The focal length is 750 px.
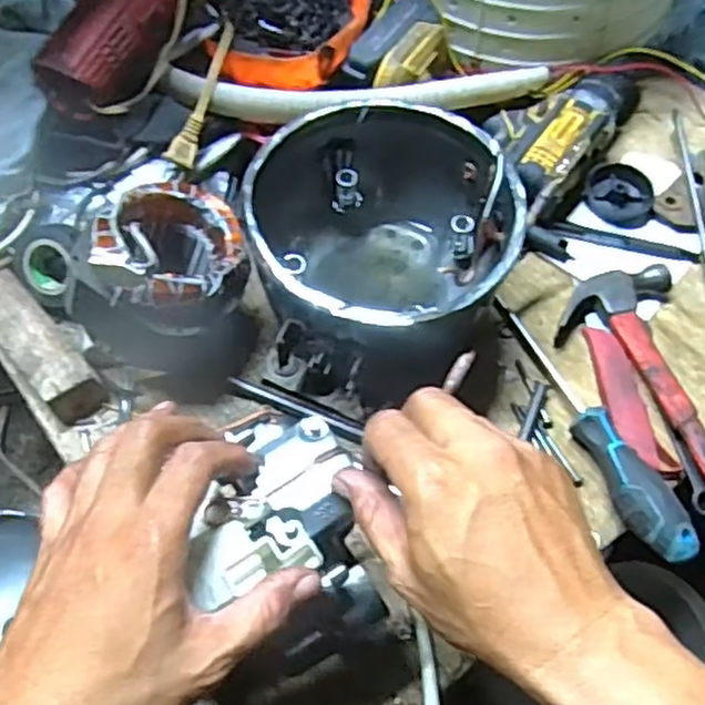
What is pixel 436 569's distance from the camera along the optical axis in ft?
0.974

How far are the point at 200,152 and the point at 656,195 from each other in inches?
14.97

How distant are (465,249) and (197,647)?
13.99 inches

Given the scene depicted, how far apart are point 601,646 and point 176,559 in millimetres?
173

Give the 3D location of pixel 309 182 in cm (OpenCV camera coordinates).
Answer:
(-3.2, -12.8, 56.1)

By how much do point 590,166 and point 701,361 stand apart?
186mm

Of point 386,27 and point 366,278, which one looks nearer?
point 366,278

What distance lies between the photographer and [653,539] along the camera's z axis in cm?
47.1

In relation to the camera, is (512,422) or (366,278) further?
(366,278)

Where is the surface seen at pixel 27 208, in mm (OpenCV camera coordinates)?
(-252, -111, 580)

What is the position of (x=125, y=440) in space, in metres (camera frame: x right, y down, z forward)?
(-0.106, 0.041, 0.349)

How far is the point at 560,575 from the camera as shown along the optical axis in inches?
11.50

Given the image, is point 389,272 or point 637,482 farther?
point 389,272

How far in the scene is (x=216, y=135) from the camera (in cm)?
60.5

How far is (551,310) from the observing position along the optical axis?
588 mm

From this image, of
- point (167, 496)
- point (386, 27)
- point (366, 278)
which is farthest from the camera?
point (386, 27)

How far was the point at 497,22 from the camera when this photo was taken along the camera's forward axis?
66.1cm

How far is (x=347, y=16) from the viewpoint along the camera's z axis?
2.144ft

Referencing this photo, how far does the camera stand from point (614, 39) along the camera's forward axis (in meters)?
0.673

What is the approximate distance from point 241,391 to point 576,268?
0.283 m

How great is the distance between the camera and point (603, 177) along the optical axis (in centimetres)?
64.5

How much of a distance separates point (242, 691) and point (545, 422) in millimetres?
271

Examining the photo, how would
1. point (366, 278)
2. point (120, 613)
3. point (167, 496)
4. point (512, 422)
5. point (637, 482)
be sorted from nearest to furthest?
point (120, 613)
point (167, 496)
point (637, 482)
point (512, 422)
point (366, 278)
